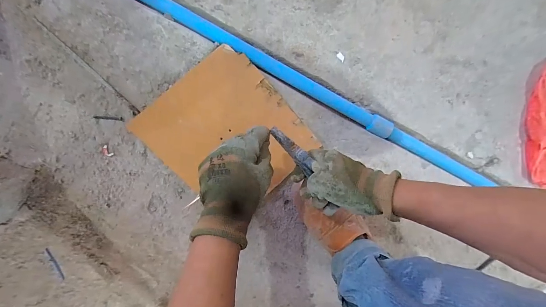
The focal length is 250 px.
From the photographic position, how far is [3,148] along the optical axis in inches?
16.01

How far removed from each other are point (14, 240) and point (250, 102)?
47.0cm

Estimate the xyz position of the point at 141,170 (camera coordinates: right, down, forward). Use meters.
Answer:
(-0.233, 0.030, 0.443)

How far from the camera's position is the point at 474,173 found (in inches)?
20.14

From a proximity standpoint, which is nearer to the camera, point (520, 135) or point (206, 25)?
point (206, 25)

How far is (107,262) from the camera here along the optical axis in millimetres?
455

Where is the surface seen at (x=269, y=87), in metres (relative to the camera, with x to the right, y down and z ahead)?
(-0.007, -0.119, 0.451)

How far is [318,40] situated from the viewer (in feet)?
1.518

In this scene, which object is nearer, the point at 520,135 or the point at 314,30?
the point at 314,30

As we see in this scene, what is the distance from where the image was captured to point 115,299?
46.0 cm

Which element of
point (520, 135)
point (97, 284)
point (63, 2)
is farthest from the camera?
point (520, 135)

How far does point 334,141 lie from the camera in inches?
19.50

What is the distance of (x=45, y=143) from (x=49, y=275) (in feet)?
0.770

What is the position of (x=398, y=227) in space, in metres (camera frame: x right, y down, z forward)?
(0.260, 0.153, 0.516)

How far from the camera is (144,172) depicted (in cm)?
44.5

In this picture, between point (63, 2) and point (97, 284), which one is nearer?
point (63, 2)

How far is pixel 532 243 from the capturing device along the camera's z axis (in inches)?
8.66

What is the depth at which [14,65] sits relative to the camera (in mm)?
409

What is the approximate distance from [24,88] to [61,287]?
0.351 metres

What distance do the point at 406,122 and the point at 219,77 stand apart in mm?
365

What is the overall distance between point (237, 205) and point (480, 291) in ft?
0.738

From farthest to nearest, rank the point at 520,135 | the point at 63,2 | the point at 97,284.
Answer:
the point at 520,135 > the point at 97,284 > the point at 63,2

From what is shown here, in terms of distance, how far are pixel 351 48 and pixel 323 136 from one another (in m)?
0.172
